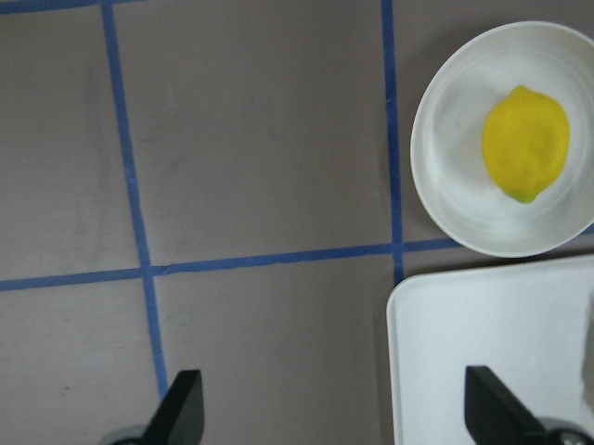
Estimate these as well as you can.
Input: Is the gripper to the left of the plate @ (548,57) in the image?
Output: Yes
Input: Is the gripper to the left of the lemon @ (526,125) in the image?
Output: Yes
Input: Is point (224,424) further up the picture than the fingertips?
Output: No.
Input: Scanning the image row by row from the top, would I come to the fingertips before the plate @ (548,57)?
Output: No.
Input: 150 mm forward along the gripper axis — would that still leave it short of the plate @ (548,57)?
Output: Yes
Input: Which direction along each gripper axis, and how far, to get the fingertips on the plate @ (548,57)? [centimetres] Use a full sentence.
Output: The gripper should go 20.5 cm to the right, 17.7 cm up and 23.7 cm forward.
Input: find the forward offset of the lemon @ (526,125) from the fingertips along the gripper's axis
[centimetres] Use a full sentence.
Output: The gripper's remaining advance to be level with the lemon @ (526,125) is 18.9 cm.
